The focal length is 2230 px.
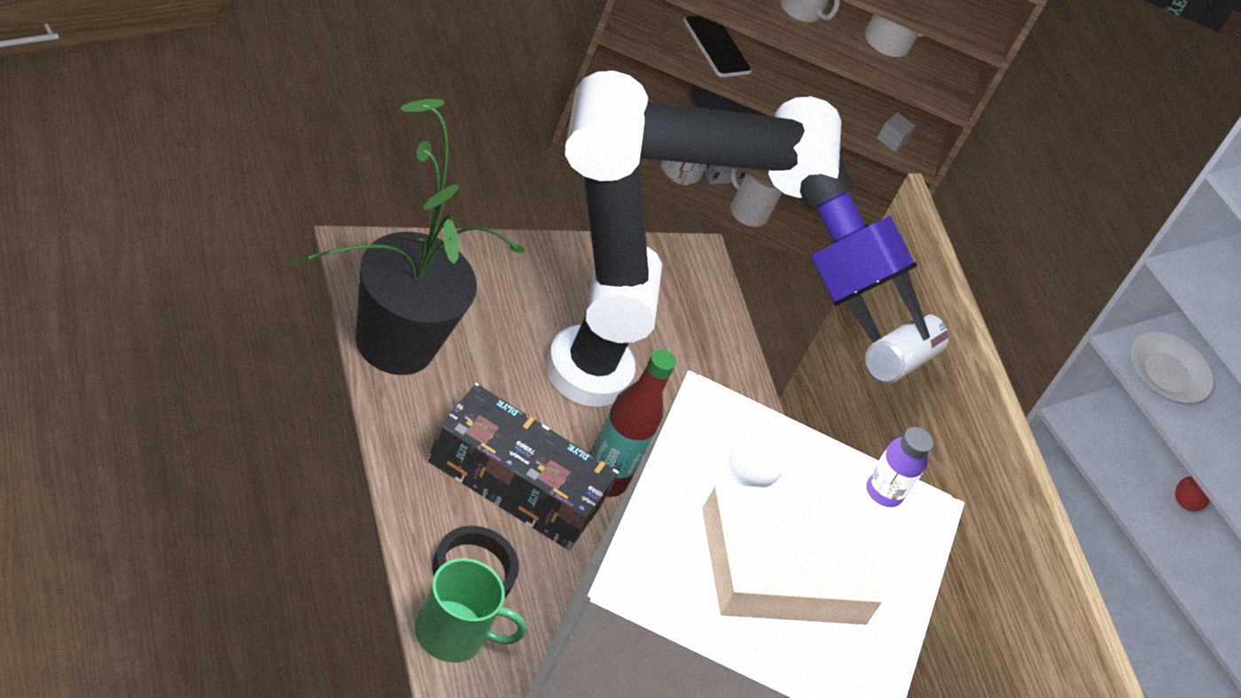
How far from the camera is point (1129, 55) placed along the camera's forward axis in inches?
201.54

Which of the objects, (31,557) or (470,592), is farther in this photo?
(31,557)

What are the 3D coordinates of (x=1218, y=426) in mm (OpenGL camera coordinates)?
(1013, -131, -3777)

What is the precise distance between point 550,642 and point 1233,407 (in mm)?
1728

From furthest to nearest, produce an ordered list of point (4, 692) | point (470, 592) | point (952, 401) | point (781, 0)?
point (781, 0) > point (4, 692) > point (952, 401) > point (470, 592)

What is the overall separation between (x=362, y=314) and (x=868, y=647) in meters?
0.829

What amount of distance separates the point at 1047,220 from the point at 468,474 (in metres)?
2.337

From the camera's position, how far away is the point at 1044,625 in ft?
9.012

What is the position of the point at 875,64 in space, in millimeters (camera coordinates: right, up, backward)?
(463, 517, -4050)

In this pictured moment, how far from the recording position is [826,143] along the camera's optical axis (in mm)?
2670

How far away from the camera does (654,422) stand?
8.518 ft

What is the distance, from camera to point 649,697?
6.987 feet

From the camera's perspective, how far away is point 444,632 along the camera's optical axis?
7.994 ft

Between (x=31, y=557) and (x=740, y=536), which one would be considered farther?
(x=31, y=557)

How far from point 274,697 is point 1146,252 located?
158.0cm

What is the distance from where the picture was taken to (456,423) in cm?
260.2

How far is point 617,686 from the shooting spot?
213.4 centimetres
